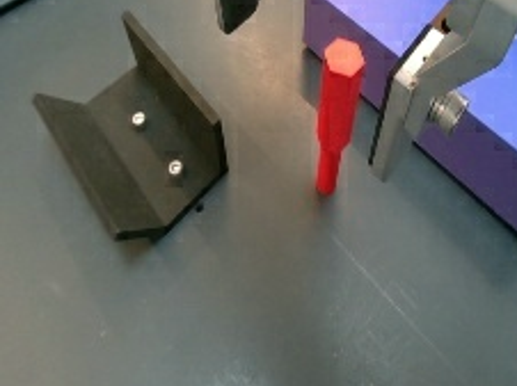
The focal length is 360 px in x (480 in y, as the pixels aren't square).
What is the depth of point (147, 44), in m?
0.269
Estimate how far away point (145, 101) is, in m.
0.299
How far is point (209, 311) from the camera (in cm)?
23.0
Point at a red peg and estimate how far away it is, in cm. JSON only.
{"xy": [341, 74], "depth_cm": 18.7}
